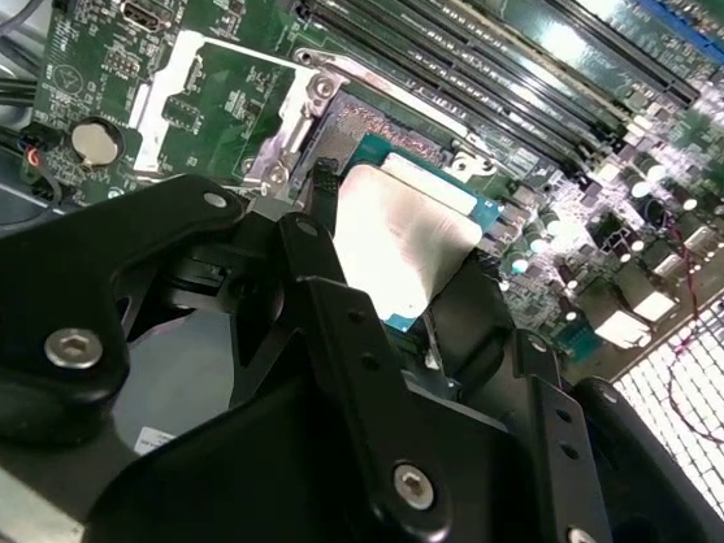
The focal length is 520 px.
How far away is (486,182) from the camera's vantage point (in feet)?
0.80

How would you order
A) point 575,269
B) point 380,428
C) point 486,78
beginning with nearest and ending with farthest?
point 380,428 < point 486,78 < point 575,269

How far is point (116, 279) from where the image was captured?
75 mm

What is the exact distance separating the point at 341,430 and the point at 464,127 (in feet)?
0.61

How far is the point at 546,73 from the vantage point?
0.21 meters

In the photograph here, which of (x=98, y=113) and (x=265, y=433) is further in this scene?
(x=98, y=113)

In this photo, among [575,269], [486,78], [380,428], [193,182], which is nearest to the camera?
[380,428]

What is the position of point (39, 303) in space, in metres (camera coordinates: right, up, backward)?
(-0.040, -0.004, -0.064)

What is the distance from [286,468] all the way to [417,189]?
0.308 feet

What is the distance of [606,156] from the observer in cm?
22.7

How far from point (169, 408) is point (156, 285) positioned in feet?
0.40

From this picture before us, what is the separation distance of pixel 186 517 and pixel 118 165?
0.732ft

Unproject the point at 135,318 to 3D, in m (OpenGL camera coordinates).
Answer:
(-0.042, -0.009, -0.096)

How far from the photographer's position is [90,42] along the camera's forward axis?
0.685ft

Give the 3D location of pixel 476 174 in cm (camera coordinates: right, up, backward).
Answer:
(5.3, 4.5, -24.0)

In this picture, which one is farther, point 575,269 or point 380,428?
point 575,269

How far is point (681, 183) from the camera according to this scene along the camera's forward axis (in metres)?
0.24

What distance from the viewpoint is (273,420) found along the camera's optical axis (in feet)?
0.23

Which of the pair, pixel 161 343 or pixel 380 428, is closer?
pixel 380 428

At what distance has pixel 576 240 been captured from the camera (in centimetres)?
26.1

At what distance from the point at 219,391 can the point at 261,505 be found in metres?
0.17

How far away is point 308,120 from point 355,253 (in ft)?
0.31

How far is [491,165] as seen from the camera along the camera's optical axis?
238 mm
